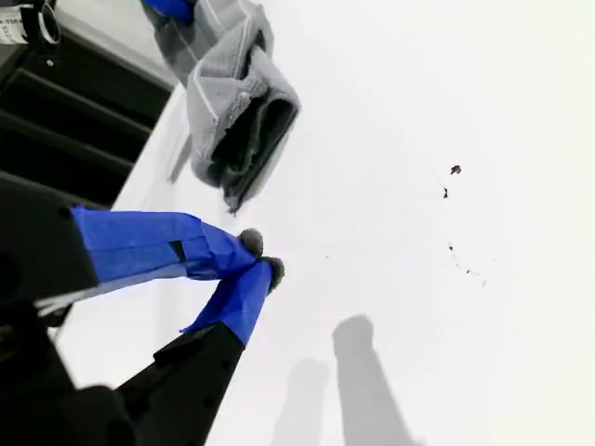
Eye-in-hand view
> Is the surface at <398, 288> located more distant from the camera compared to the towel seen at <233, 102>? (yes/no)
No.
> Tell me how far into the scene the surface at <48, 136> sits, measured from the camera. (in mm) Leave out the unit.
1471
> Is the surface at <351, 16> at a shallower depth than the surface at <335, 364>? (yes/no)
No.
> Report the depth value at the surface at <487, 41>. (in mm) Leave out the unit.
150
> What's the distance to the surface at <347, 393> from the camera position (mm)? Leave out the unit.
145
